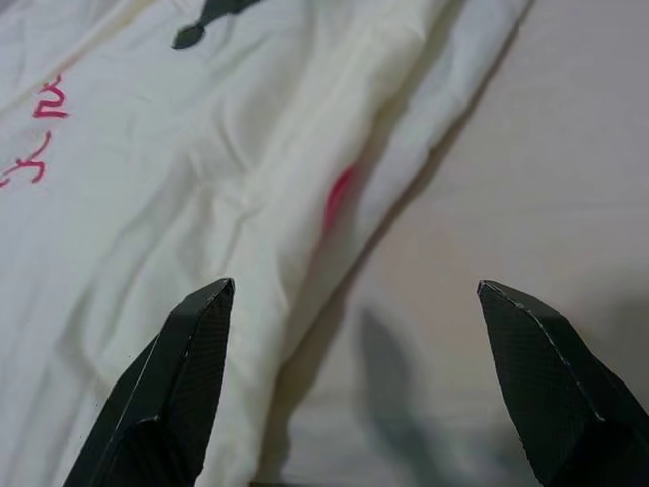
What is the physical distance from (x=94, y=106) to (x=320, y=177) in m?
0.162

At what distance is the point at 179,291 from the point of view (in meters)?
0.154

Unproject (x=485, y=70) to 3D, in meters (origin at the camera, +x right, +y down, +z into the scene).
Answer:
(0.071, -0.078, 0.188)

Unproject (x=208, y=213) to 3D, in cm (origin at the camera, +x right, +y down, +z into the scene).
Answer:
(-4.6, -1.2, 16.3)

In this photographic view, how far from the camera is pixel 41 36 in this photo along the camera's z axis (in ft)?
1.117

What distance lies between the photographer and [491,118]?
0.595 ft

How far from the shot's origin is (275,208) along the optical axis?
0.154 m

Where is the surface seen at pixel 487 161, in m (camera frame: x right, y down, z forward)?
(0.067, -0.035, 0.175)

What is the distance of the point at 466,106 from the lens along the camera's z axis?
0.602ft

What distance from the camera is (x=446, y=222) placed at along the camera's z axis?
0.563ft

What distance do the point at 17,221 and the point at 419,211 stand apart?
7.80 inches

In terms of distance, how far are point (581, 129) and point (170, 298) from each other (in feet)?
0.564

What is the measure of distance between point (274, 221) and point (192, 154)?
0.055 metres

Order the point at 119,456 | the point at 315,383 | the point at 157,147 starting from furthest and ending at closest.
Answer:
the point at 157,147
the point at 315,383
the point at 119,456

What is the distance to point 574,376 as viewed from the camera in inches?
2.82

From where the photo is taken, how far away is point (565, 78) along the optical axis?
176mm

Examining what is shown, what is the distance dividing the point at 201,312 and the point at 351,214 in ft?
0.306

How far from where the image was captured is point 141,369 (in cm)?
7.3

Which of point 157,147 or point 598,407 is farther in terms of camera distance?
point 157,147

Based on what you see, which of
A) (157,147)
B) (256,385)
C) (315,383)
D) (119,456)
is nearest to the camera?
(119,456)

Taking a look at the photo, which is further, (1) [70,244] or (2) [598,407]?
(1) [70,244]

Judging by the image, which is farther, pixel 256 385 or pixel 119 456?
pixel 256 385

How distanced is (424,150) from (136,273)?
12.5cm
